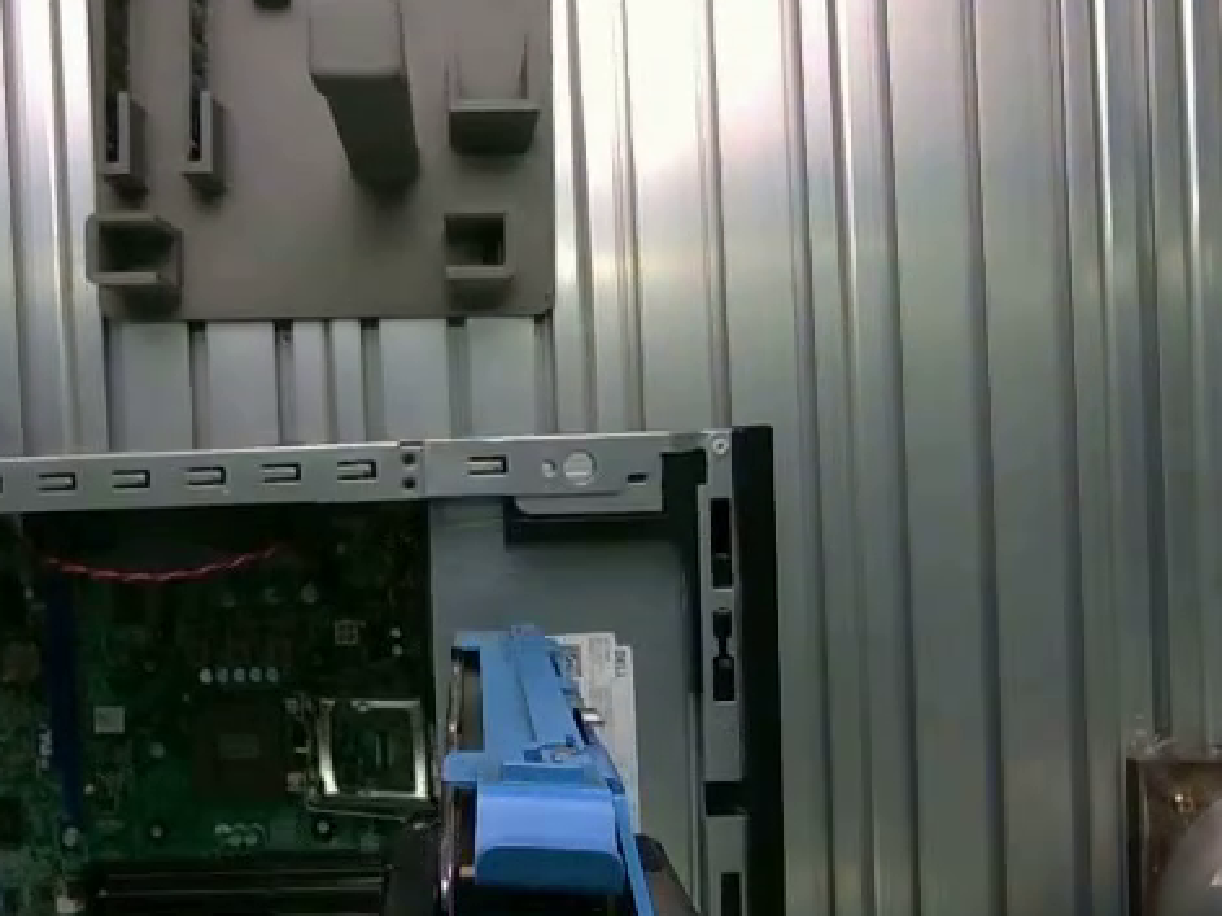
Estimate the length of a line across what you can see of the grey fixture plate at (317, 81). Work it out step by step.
Real size ≈ 20.0 cm
Edge pixels: (97, 84), (551, 84)
Size in pixels = 551 − 97 = 454 px
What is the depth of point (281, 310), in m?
0.465
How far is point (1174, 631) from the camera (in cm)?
47.2
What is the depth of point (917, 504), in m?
0.472
